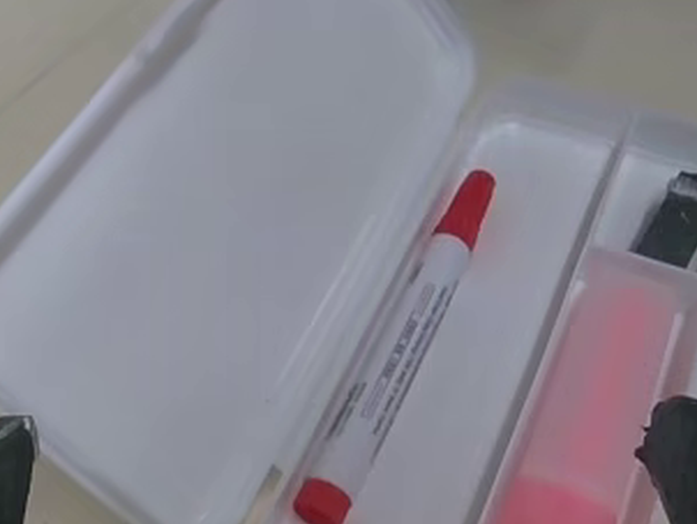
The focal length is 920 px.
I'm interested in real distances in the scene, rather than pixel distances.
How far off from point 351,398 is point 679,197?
0.380ft

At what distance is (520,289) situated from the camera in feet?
0.876

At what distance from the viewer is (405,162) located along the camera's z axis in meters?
0.283

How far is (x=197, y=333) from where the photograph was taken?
0.216 meters

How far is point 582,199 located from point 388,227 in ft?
0.212

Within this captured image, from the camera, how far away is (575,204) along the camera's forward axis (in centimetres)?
29.0

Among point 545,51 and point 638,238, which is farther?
point 545,51

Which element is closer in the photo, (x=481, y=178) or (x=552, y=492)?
(x=552, y=492)

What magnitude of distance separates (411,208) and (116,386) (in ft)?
0.368

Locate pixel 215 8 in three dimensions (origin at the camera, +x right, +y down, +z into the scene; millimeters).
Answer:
(-34, -64, 236)

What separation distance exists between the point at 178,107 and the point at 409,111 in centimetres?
9.0

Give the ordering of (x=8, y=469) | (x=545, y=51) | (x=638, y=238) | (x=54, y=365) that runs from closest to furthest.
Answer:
(x=8, y=469) < (x=54, y=365) < (x=638, y=238) < (x=545, y=51)

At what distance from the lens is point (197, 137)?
0.739ft

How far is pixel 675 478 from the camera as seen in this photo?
0.099 metres

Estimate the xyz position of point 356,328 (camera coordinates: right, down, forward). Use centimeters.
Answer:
(0.2, 1.8, 24.7)

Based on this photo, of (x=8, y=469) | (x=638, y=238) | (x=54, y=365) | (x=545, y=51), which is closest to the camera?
(x=8, y=469)

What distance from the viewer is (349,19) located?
0.274m

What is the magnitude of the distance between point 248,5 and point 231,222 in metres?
0.059

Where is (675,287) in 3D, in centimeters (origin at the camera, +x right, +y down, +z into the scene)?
(9.0, 0.8, 26.0)

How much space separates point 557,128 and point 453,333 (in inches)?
3.62

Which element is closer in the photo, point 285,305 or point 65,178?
point 65,178

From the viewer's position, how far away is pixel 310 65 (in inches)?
10.21

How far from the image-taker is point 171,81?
222mm
